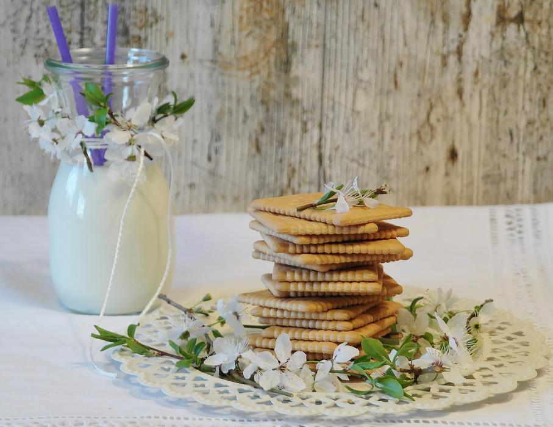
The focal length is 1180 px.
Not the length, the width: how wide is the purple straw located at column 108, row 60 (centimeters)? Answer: 0.5 cm
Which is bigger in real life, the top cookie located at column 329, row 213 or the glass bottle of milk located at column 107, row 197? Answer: the glass bottle of milk
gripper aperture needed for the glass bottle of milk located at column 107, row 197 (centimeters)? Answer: 6.6 cm
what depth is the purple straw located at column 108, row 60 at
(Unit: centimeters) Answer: 66.4 cm
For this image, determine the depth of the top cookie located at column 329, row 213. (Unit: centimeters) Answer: 56.2 cm
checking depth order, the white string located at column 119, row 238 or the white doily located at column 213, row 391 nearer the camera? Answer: the white doily
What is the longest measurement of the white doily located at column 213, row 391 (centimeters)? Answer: 19.3 cm
